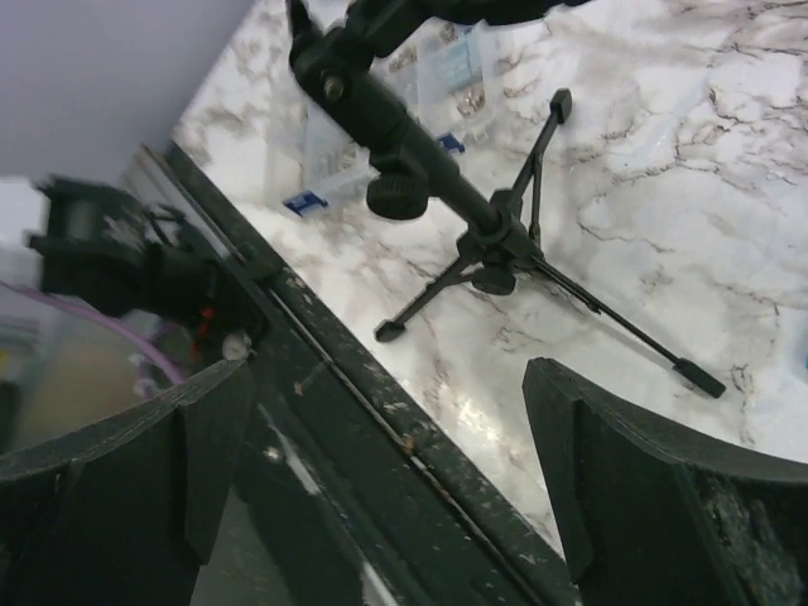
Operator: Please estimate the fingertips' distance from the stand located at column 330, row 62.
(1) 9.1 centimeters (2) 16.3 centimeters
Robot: 1
